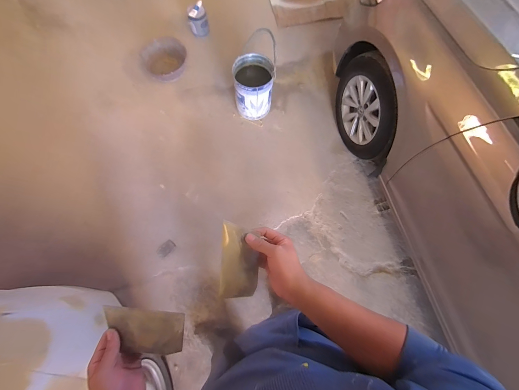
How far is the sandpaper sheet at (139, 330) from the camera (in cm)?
40.7
